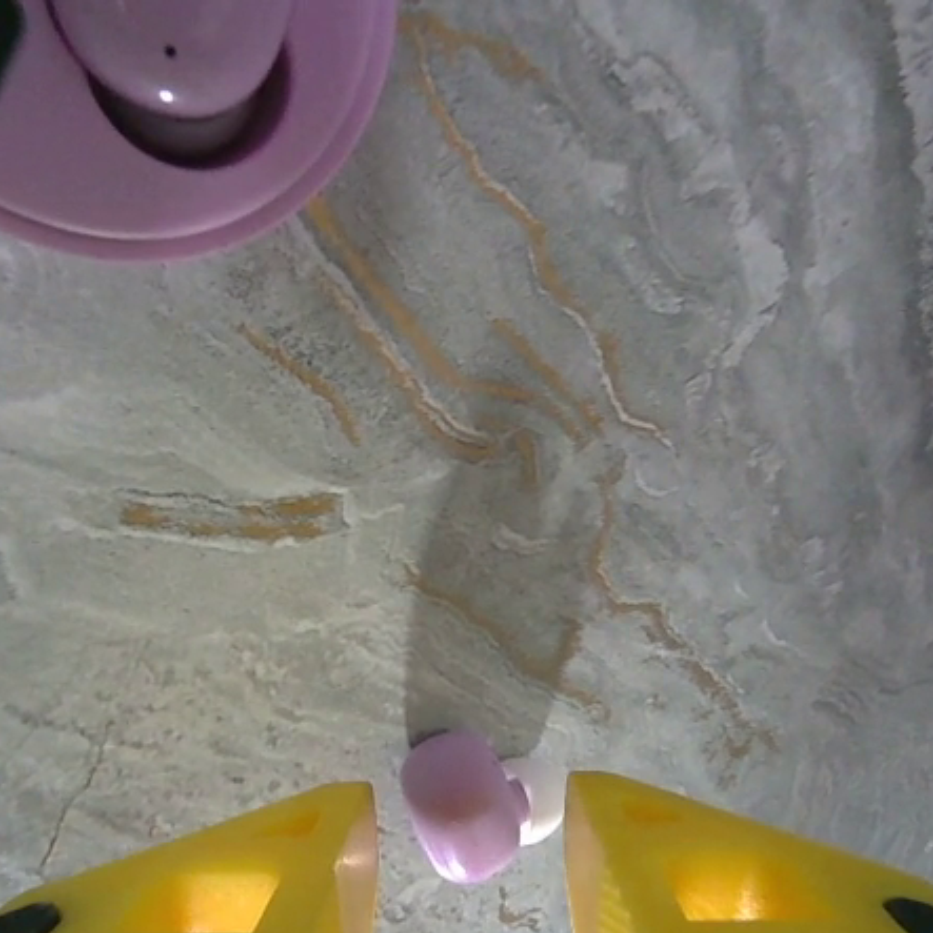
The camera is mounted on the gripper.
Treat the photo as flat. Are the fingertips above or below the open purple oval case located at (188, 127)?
Below
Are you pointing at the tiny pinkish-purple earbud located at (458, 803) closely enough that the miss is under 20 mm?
Yes
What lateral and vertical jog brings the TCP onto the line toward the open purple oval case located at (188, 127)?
Left: 21 mm; up: 71 mm
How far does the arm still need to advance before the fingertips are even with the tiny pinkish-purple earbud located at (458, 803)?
About 11 mm
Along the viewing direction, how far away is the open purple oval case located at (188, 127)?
About 58 mm
